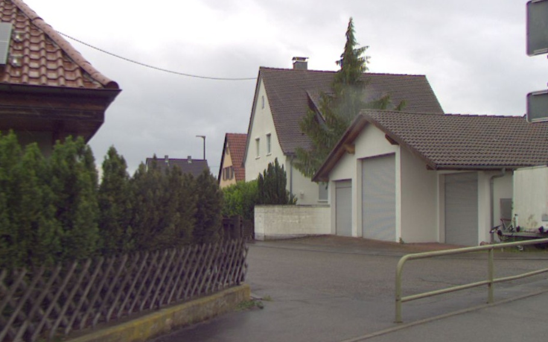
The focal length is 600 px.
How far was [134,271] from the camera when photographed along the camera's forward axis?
218 inches

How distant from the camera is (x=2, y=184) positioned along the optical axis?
452 cm

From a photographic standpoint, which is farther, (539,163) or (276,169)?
(276,169)

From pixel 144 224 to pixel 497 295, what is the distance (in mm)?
5566

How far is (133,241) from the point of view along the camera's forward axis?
601 cm

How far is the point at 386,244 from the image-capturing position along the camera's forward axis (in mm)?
22254

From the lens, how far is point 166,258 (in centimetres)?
596

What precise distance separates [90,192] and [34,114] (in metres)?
1.87

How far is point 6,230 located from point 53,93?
2.49 m

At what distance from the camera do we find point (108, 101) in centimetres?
716

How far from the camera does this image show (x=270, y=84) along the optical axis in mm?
37887

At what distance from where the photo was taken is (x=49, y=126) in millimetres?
7314

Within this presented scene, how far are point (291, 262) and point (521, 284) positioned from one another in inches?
229

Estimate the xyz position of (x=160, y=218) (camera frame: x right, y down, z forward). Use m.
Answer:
(-1.24, 0.50, 6.41)

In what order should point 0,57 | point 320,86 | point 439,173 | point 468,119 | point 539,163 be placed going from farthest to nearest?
point 320,86, point 468,119, point 439,173, point 539,163, point 0,57

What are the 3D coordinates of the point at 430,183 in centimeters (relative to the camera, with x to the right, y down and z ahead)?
(573, 44, 2334)

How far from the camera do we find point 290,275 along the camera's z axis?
41.0ft

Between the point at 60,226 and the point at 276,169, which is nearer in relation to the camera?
the point at 60,226

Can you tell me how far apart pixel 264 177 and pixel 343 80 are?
690 centimetres

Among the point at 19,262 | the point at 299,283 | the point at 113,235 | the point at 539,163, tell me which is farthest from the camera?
the point at 539,163

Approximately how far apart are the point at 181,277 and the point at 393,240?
1710cm

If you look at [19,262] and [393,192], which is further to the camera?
[393,192]

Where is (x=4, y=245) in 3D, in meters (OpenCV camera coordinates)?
(-2.10, 0.56, 4.43)
